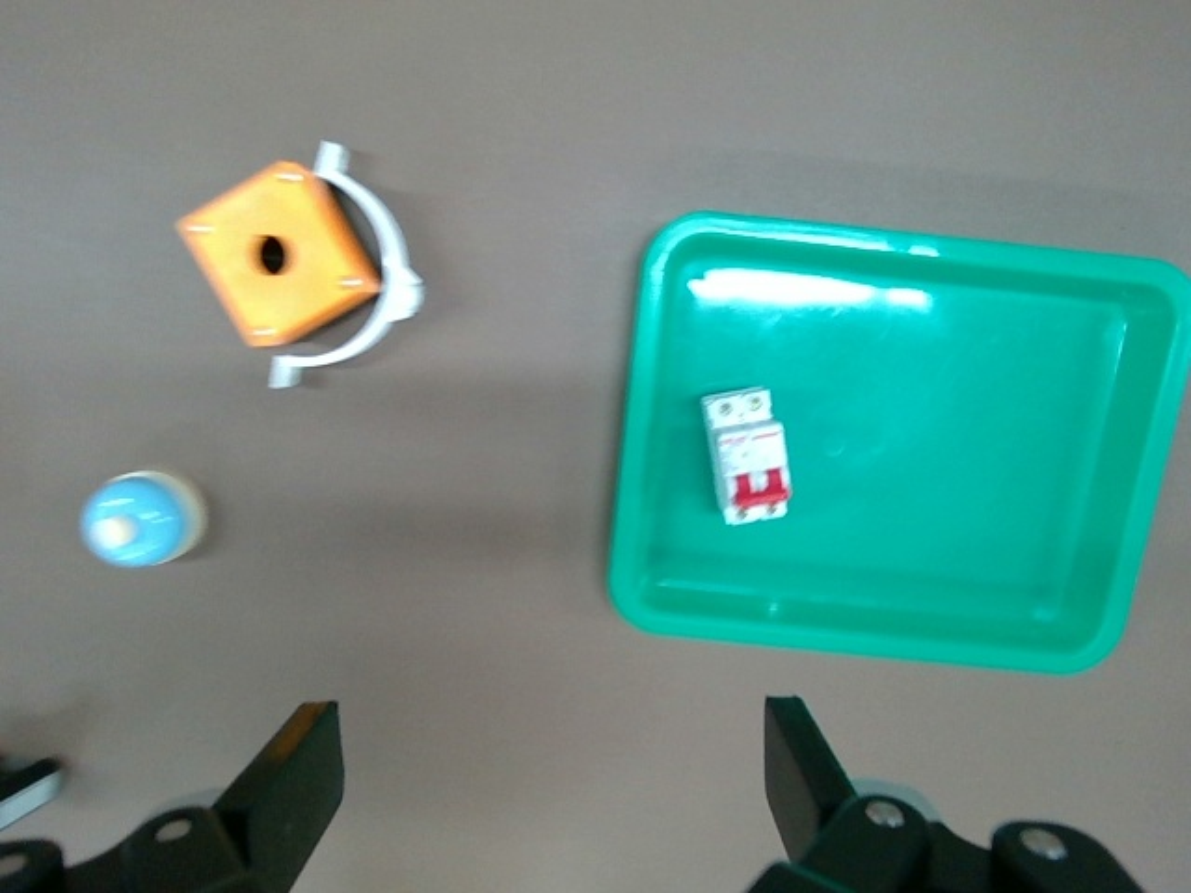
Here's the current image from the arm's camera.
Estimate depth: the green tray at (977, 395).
Somewhere near 0.458 metres.
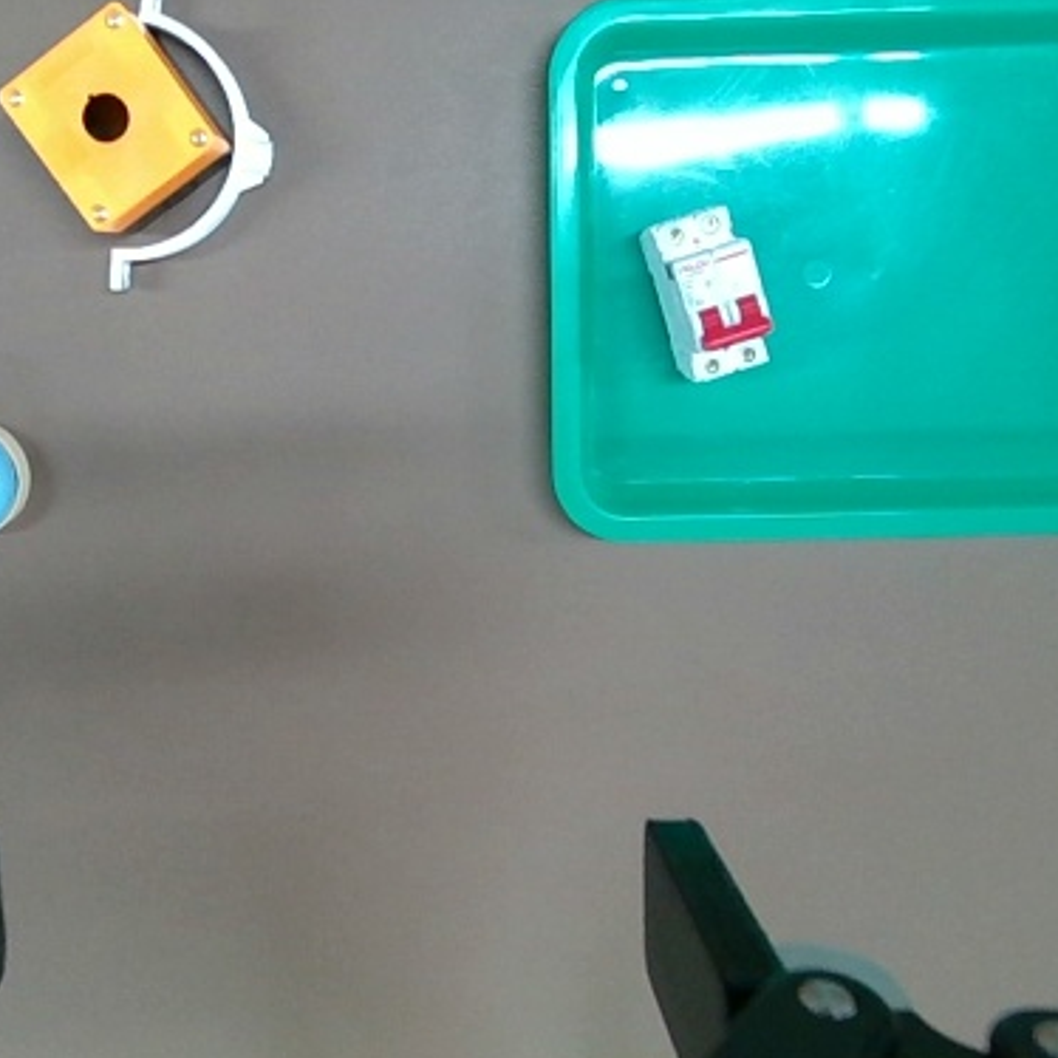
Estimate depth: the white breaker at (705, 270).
Somewhere near 0.493 metres.
